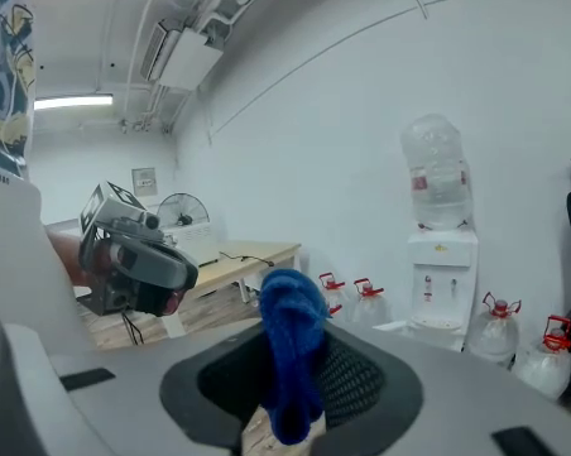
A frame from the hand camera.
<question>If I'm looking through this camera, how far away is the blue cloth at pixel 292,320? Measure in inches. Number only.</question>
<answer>3.5</answer>
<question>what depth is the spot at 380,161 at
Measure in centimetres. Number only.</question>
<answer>102.8</answer>
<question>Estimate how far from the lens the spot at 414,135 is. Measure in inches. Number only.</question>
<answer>26.6</answer>
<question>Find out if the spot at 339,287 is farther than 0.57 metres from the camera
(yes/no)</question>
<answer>yes</answer>
